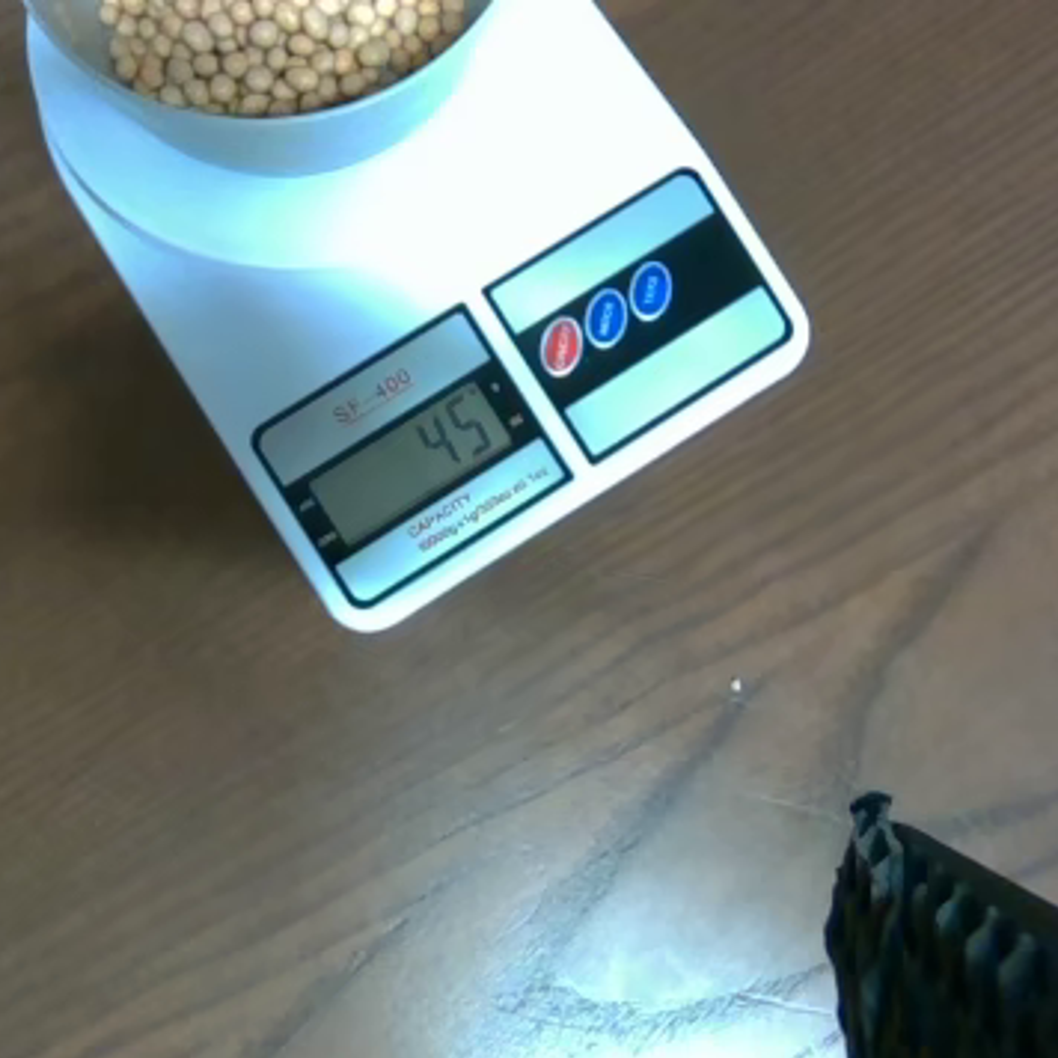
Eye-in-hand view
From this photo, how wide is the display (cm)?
about 2.0 centimeters
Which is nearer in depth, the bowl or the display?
the bowl
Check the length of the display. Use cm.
about 5.1 centimeters
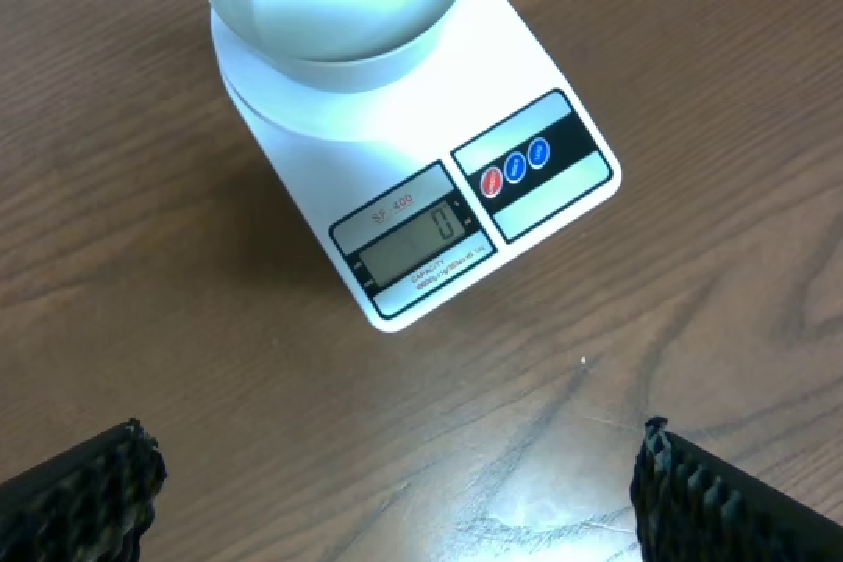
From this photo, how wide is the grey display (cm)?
about 1.9 centimeters
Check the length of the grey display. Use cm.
about 5.1 centimeters
